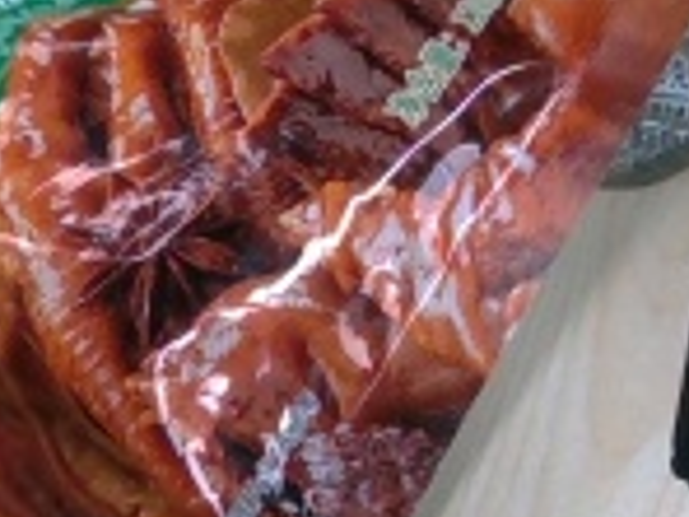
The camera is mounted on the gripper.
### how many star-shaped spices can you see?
there's one star-shaped spice.

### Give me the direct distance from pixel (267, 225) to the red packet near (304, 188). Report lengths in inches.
0.4 inches.

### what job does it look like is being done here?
it looks like a packaged food item is being handled or moved over a table, though the exact task isn't clear.

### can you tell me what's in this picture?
a close-up of a shiny plastic food package with reddish-brown braised meat and spices pictured on it, over a pale wood-look surface with a bit of green at the top left corner.

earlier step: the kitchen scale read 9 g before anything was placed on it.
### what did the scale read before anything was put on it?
9 g

